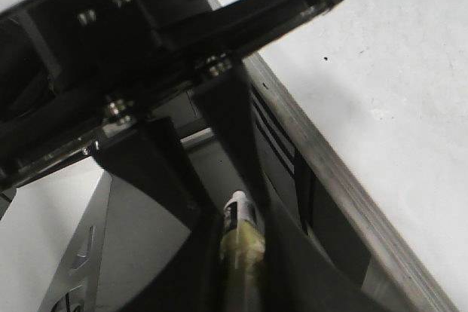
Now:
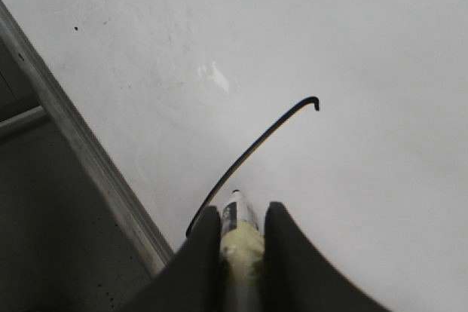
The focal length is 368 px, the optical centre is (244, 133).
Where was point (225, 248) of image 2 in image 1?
moved
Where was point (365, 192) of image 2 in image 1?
out of view
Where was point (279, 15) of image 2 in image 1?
out of view
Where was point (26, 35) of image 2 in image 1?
[270, 65]
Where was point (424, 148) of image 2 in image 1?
out of view
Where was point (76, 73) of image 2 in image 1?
[324, 102]
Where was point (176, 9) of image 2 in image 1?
[461, 34]
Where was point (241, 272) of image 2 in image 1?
moved
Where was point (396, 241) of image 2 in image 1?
out of view
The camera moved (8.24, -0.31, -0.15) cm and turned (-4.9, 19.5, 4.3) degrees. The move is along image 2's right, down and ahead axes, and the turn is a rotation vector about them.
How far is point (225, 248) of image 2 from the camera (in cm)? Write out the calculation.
Same point in image 1: it moved, so can't triangulate
Depth ≈ 9.6 cm
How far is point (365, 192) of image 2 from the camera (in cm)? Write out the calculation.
Same point in image 1: out of view, so can't triangulate
Depth ≈ 17.5 cm
